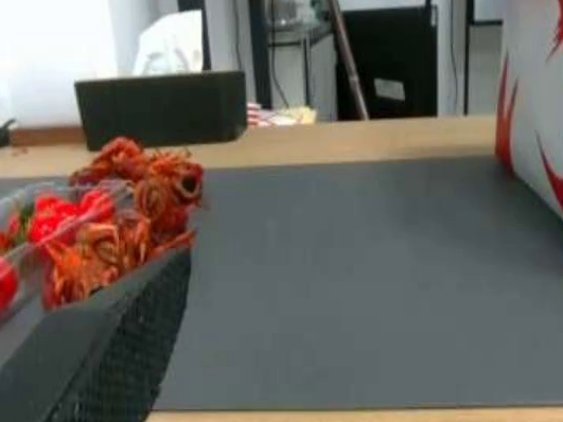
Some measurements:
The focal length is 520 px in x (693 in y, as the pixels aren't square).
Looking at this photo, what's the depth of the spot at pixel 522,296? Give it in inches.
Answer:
It's about 12.4 inches away.
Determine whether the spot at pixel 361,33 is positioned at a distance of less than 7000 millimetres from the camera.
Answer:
Yes
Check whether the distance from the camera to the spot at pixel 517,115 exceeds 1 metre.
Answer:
No
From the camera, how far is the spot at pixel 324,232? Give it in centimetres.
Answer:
It's roughly 45.1 centimetres from the lens.
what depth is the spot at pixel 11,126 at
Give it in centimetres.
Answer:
About 92.5 centimetres from the camera.
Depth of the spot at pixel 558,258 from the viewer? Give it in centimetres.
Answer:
Approximately 35.3 centimetres.
